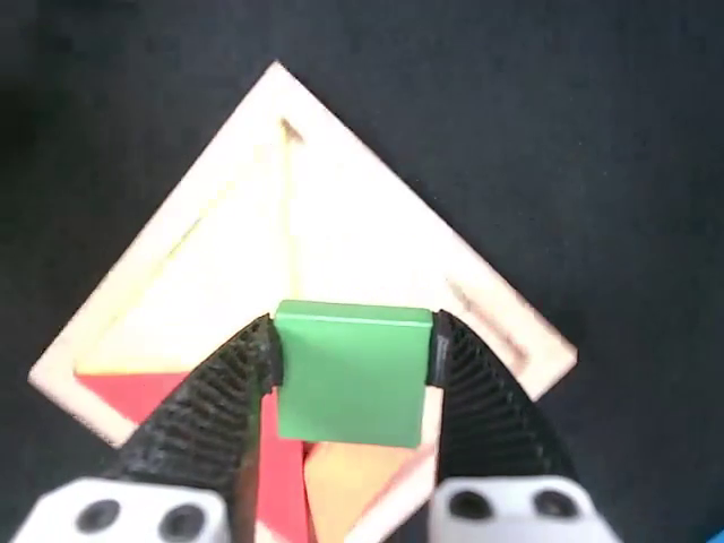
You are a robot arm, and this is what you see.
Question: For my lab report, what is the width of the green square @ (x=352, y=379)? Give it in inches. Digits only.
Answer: 1.4

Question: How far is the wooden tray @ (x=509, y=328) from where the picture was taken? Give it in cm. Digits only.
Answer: 15.9

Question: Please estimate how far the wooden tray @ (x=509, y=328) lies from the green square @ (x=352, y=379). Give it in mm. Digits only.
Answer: 59

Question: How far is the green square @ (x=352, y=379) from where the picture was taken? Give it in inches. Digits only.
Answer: 5.0

